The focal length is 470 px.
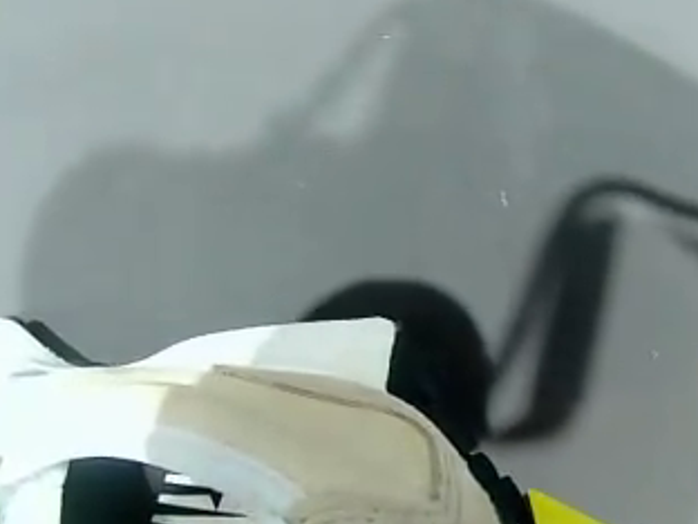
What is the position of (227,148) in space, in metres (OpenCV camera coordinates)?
(-0.049, -0.043, 0.177)

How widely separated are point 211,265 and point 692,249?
0.195 metres

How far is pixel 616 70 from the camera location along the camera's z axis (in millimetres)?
175

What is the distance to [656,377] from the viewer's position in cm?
15.7

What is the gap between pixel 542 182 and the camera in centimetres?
16.9

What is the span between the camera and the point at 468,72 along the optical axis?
0.176 meters

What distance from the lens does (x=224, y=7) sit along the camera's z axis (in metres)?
0.186

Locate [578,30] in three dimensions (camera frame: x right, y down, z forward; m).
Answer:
(0.094, -0.109, 0.178)

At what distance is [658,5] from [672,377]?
187mm

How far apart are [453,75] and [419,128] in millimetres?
28

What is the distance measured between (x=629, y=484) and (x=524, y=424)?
0.057 m

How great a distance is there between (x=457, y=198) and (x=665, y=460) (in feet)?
0.459

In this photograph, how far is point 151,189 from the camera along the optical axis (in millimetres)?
177

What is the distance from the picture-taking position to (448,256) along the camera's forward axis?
16.7 centimetres

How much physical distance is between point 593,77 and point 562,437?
0.501 feet

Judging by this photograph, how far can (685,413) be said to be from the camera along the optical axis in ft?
0.505

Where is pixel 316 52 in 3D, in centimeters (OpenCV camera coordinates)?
(-1.8, -8.4, 18.0)

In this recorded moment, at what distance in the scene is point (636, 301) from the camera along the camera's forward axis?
6.37 inches
